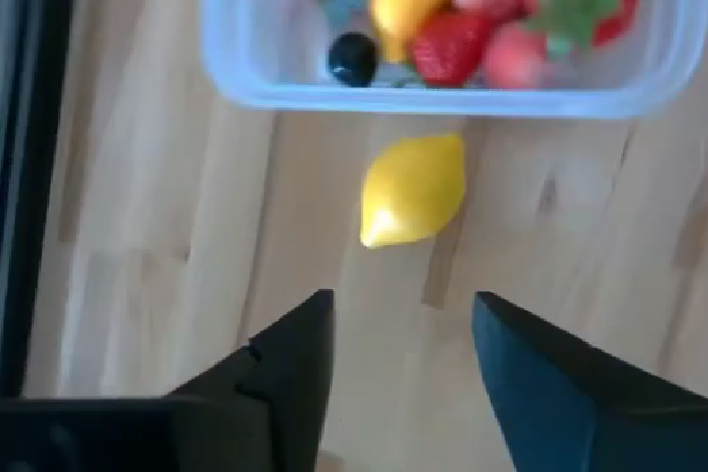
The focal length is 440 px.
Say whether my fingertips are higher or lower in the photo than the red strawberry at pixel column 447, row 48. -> Lower.
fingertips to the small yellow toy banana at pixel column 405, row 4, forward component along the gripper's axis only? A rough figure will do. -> 0.12 m.
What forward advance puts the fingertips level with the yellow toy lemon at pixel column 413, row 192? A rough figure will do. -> 0.10 m.
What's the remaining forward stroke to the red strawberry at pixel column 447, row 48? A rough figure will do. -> 0.11 m.
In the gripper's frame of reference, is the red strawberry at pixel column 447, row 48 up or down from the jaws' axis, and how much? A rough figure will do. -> Up by 0.07 m.
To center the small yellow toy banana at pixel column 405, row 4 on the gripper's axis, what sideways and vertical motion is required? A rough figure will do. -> Right by 0.01 m, then up by 0.08 m.
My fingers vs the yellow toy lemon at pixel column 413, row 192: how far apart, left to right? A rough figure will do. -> Right by 0.01 m.
